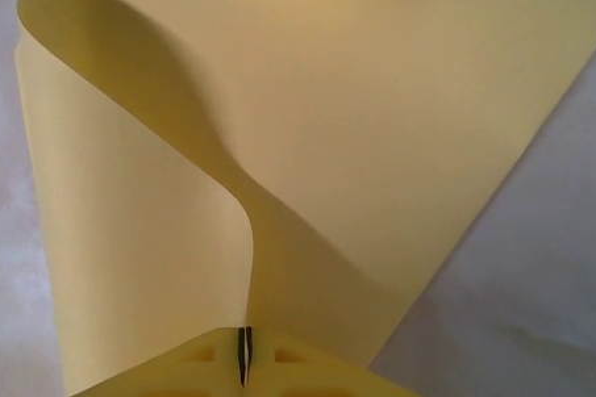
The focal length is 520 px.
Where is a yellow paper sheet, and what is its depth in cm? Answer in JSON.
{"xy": [303, 120], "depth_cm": 9.7}
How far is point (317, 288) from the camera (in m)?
0.096
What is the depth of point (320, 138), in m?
0.096
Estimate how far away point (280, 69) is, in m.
0.099
